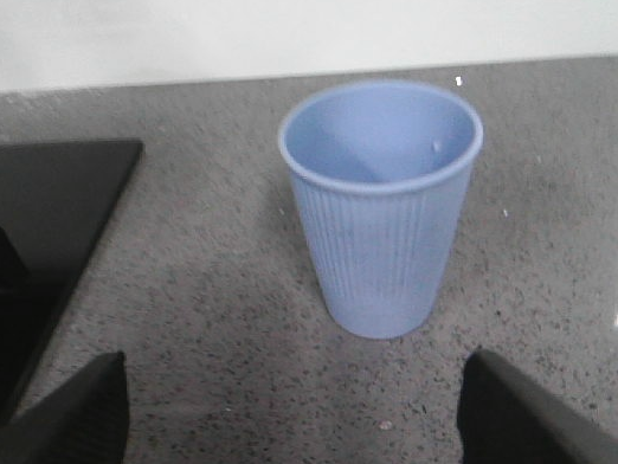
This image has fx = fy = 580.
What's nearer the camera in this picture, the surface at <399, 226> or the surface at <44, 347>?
the surface at <399, 226>
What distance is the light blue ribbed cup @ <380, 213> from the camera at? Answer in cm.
about 21.3 centimeters
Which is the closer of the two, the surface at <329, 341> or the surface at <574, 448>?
the surface at <574, 448>
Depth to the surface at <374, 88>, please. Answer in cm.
about 26.1 centimeters
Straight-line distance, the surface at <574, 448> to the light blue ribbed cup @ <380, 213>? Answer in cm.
about 14.0 centimeters
